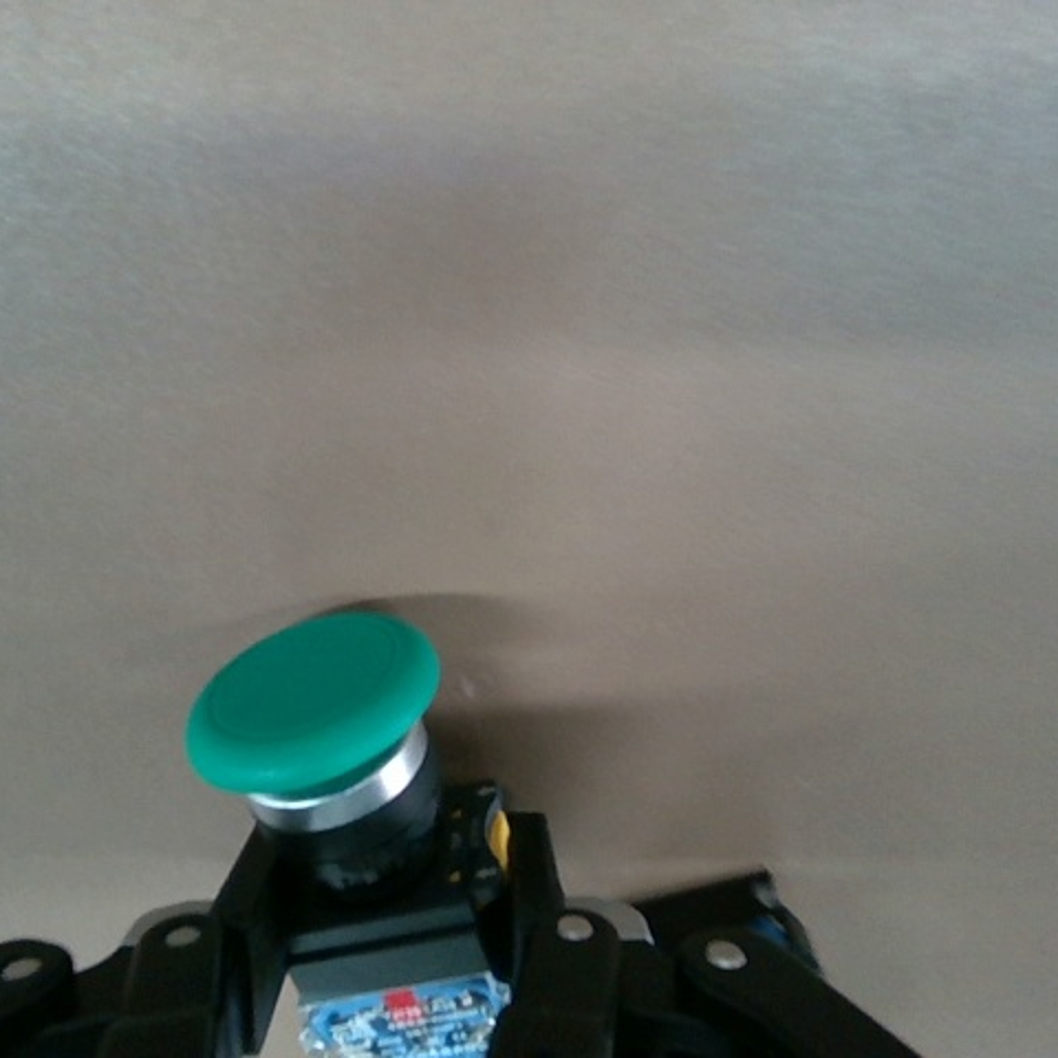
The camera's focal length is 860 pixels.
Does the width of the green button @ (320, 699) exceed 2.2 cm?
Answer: yes
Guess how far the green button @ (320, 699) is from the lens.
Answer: 12.8 cm
